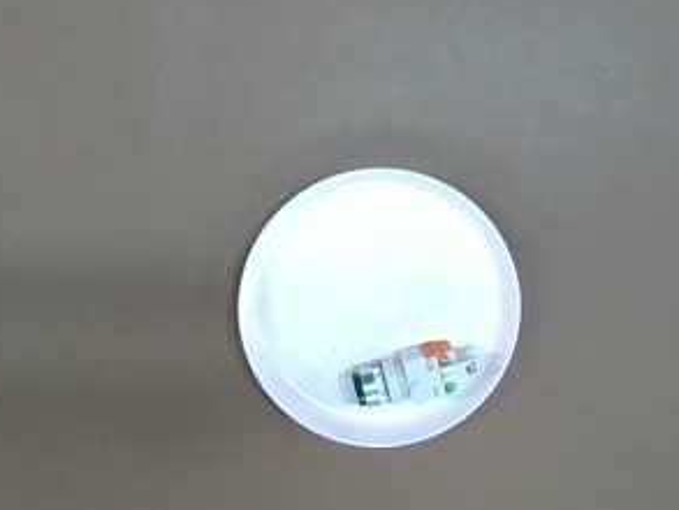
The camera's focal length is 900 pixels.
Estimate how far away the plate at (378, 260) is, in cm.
59.3
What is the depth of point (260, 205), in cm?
59.8
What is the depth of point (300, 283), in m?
0.599
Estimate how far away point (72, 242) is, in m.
0.601
